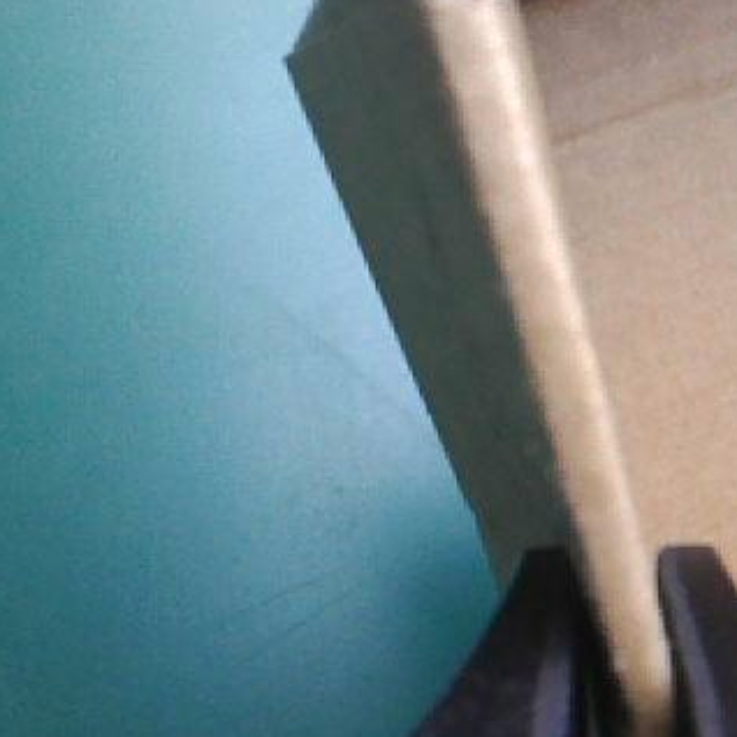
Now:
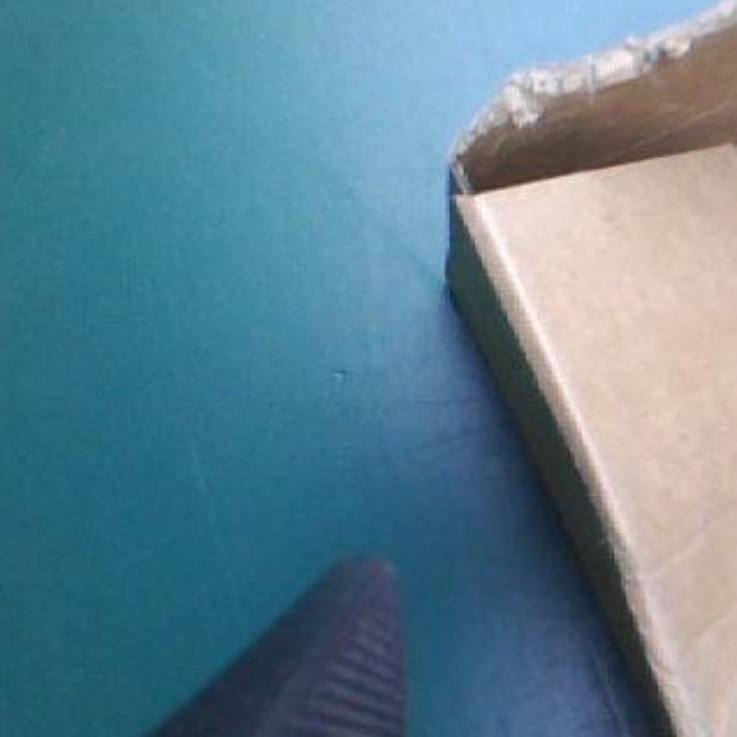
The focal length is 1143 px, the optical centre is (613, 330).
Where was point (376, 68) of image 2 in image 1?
[327, 262]
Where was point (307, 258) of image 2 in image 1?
[278, 405]
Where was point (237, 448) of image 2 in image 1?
[227, 557]
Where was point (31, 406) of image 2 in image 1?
[61, 535]
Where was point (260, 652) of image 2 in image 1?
on the gripper
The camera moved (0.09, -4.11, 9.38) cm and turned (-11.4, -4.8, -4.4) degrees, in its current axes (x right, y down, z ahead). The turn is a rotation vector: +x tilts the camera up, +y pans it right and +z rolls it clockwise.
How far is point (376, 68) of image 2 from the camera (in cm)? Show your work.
Same point in image 1: (327, 262)
Lens distortion: small
Without the rotation = (327, 262) rotated by (11.4, 4.8, 4.4) degrees = (434, 12)
Disparity in x = 434 − 376 = 58 px
Pixels from centre = 434 − 613 = -179 px
Depth = (focal length × move right − pixels from centre × move ahead) ÷ disparity = (1143 × 0.09 − (-179) × 9.38) ÷ 58 = (102.87 − (-1679.02)) ÷ 58 = 1781.89 ÷ 58 = 30.7 cm
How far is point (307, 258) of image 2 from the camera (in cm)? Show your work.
Same point in image 1: (278, 405)
Lens distortion: small
Without the rotation = (278, 405) rotated by (11.4, 4.8, 4.4) degrees = (381, 155)
Disparity in y = 155 − 258 = -103 px
Pixels from centre = 155 − 330 = -175 px
Depth = (focal length × move down − pixels from centre × move ahead) ÷ disparity = (1143 × (-4.11) − (-175) × 9.38) ÷ (-103) = (-4697.73 − (-1641.5)) ÷ (-103) = -3056.23 ÷ (-103) = 29.7 cm
